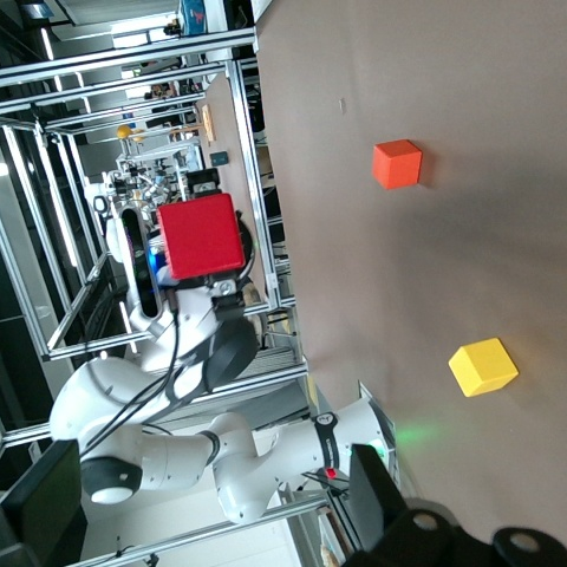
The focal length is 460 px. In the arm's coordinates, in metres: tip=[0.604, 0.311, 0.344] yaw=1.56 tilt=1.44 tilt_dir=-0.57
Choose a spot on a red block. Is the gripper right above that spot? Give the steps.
Red block: pixel (204, 230)
Going straight down, the gripper lands: right of the image
Error right in the image ≈ -0.180 m
Error up in the image ≈ -0.133 m
Image right, in the arm's axes = (cos(yaw), sin(yaw)) = (cos(1.56), sin(1.56)) = (0.011, 1.000)
Image up, in the arm's axes = (-sin(yaw), cos(yaw)) = (-1.000, 0.011)
Move = error right · image right + error up · image up = -0.180 · (0.011, 1.000) + (-0.133) · (-1.000, 0.011) = (0.131, -0.181) m
Goal = tip + move = (0.604, 0.311) + (0.131, -0.181) = (0.735, 0.130) m
Distance to move = √(0.131² + (-0.181)²) = 0.223 m
Lined up (within 0.02 m)? 0.223 ≥ 0.02, so no
